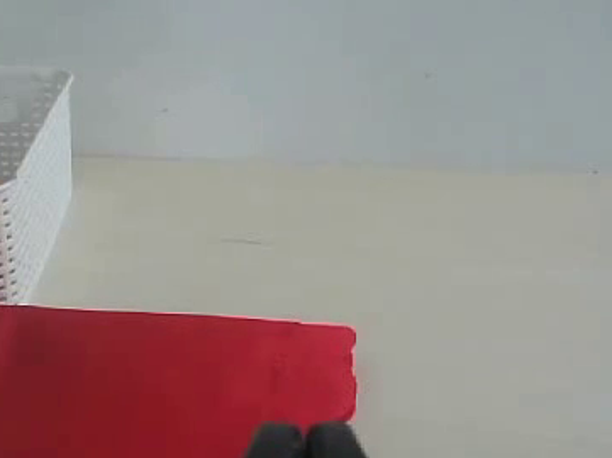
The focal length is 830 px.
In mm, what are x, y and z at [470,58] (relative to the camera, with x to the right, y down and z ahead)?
(126, -130, 646)

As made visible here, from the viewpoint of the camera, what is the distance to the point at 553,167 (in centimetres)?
69.2

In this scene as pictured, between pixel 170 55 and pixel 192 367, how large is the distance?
0.310 metres

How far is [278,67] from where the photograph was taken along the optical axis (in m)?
0.658

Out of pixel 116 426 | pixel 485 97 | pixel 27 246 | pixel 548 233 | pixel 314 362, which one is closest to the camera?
pixel 116 426

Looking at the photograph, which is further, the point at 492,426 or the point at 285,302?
the point at 285,302

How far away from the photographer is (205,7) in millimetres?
636

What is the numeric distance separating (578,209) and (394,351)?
0.242 metres

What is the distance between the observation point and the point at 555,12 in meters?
0.625

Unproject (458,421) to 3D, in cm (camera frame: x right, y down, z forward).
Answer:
(7.8, 9.8, 42.4)

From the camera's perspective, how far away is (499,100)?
0.663 metres

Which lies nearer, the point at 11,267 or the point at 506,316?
the point at 11,267

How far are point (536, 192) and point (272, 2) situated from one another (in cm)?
25.2

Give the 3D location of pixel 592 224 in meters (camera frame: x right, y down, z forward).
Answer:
(0.210, -0.003, 0.616)

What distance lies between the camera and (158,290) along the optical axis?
1.708 ft

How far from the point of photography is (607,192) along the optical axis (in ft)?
2.182

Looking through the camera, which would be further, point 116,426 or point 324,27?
point 324,27

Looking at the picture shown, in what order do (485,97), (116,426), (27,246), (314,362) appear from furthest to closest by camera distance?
(485,97) > (27,246) > (314,362) > (116,426)

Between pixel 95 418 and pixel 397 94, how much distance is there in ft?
1.228

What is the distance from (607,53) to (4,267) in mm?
458

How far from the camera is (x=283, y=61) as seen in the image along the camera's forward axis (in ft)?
2.149

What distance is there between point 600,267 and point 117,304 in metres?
0.317

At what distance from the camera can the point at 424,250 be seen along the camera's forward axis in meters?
0.577
